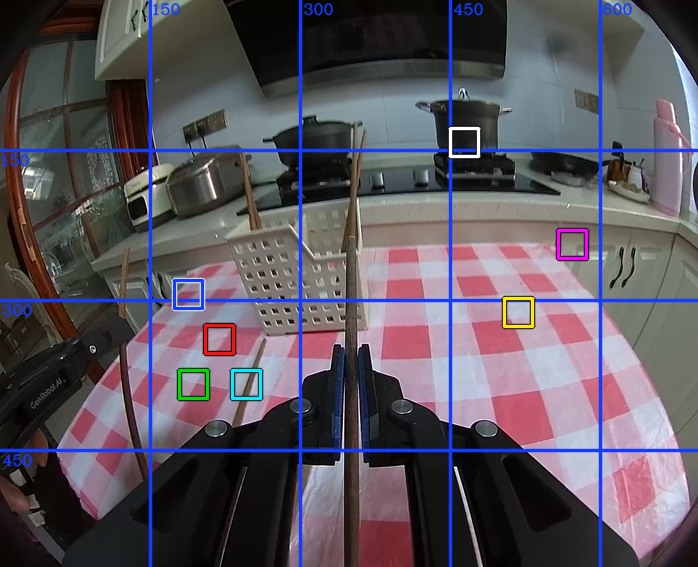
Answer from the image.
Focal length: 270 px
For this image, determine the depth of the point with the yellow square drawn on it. I'd estimate 31.3 cm.
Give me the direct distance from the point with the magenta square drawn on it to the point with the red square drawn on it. Somewhere around 75.6 cm.
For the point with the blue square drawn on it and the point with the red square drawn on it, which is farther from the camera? It would be the point with the blue square drawn on it.
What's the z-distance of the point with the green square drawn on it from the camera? 28.8 cm or so.
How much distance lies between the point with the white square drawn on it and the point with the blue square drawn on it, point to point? About 77.6 cm, straight-line.
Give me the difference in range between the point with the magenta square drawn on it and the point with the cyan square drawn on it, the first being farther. by 19.4 cm
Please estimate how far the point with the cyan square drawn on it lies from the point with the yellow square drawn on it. Close to 35.7 cm.
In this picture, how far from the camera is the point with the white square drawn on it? 59.9 cm.
